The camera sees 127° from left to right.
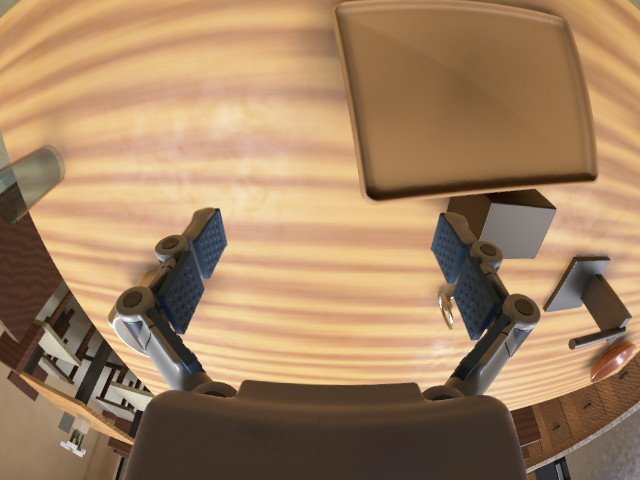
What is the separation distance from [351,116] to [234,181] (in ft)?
0.484

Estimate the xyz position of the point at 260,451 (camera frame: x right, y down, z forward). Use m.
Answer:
(-0.010, 0.035, 0.038)

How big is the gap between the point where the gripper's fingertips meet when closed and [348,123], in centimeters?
15.1

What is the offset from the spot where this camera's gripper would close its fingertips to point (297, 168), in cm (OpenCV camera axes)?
(-2.7, -6.4, 13.9)

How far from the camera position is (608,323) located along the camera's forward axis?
0.956 feet

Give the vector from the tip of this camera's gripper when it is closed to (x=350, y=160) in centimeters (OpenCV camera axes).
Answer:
(2.5, -7.1, 13.2)

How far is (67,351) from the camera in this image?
1.294 m

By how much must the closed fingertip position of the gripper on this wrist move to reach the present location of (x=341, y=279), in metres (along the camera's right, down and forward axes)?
(0.022, 0.056, 0.224)

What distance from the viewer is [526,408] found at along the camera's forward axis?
46.27 inches

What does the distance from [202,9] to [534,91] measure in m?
0.303

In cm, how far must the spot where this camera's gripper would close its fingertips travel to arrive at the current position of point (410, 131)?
11.9

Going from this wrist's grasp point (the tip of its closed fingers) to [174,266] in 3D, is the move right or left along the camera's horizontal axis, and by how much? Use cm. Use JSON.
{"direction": "left", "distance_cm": 5.9}

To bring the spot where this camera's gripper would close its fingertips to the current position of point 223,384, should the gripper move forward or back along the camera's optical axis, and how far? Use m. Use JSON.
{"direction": "back", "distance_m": 0.078}

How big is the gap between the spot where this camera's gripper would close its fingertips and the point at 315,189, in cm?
15.9

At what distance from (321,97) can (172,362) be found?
238mm

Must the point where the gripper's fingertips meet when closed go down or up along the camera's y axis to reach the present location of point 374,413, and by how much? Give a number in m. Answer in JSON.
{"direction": "down", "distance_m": 0.037}

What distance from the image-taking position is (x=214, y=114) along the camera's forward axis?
24.6 cm

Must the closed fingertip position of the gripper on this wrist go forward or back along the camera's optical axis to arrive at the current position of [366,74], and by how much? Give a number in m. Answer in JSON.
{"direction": "forward", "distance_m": 0.057}

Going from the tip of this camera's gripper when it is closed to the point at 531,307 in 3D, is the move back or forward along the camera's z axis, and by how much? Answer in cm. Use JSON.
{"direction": "back", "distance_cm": 6.2}

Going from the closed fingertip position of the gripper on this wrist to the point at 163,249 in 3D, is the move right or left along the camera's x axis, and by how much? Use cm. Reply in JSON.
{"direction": "left", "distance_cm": 6.8}
